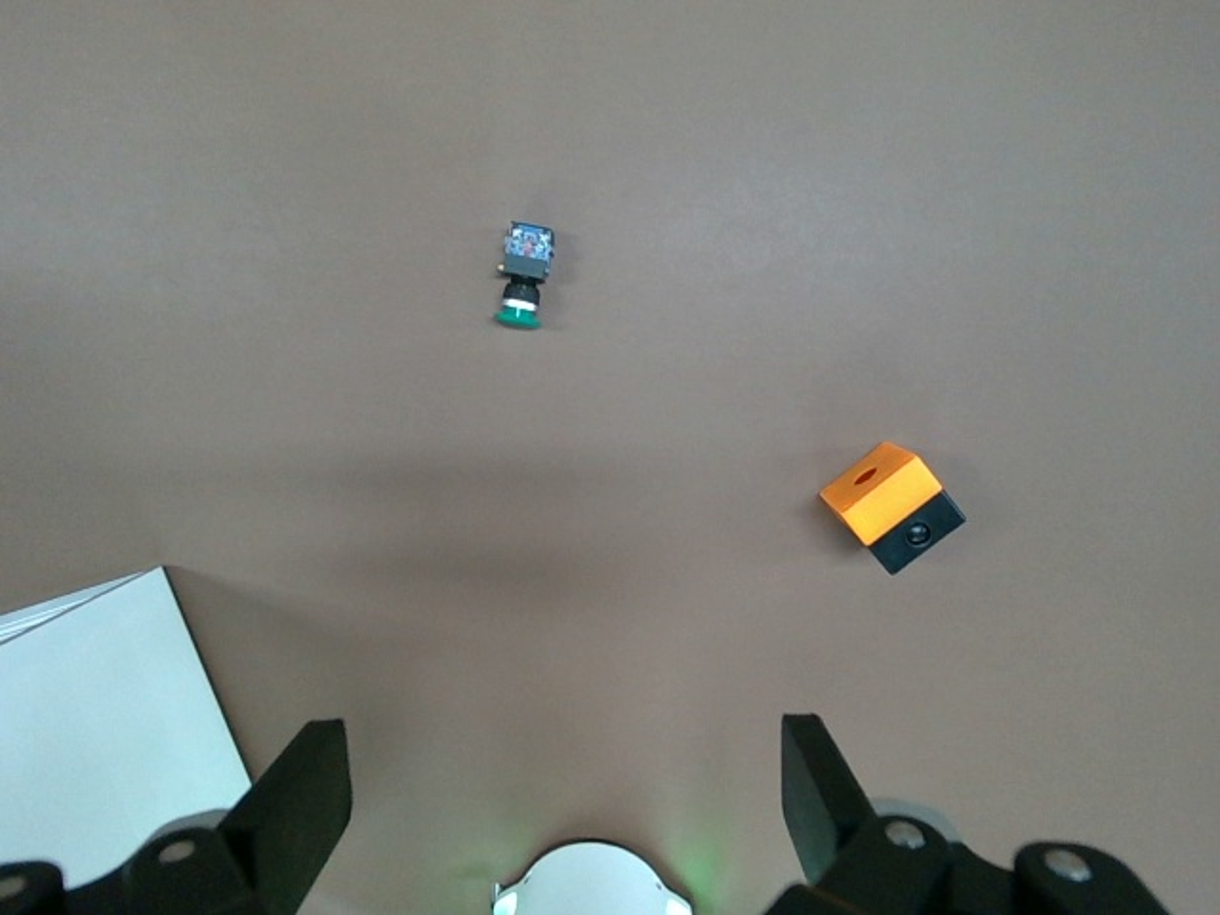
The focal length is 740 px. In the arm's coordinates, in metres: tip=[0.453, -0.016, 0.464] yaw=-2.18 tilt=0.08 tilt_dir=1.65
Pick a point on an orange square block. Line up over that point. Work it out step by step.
Orange square block: at (893, 506)
Spot straight below the gripper: (630, 438)
Gap right in the image ≈ 0.199 m
Gap up in the image ≈ -0.042 m
Image right, in the arm's axes = (cos(yaw), sin(yaw)) = (cos(-2.18), sin(-2.18)) = (-0.572, -0.820)
Image up, in the arm's axes = (-sin(yaw), cos(yaw)) = (0.820, -0.572)
Move = gap right × image right + gap up × image up = 0.199 × (-0.572, -0.820) + (-0.042) × (0.820, -0.572) = (-0.148, -0.139) m
Target = tip + move = (0.453, -0.016) + (-0.148, -0.139) = (0.305, -0.155) m
Distance to move = √((-0.148)² + (-0.139)²) = 0.203 m
Lined up already (within 0.02 m)? 0.203 ≥ 0.02, so no
